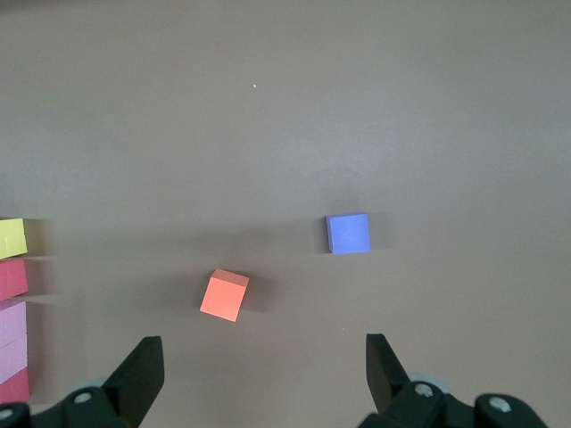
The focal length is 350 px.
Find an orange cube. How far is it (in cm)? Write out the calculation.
Location: (225, 296)
Opposite edges: (217, 317), (232, 272)
Size in the image = √((232 - 217)² + (317 - 272)²) = 47 px
Physical size ≈ 7.7 cm
Distance = focal length × physical size / size in the image = 350 × 7.7 / 47 = 57.3 cm
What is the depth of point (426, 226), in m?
0.60
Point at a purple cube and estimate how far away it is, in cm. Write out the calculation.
Location: (349, 233)
Opposite edges: (327, 236), (369, 232)
Size in the image = √((369 - 327)² + (236 - 232)²) = 42 px
Physical size ≈ 6.5 cm
Distance = focal length × physical size / size in the image = 350 × 6.5 / 42 = 54.2 cm
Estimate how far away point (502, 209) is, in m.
0.60
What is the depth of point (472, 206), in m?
0.60
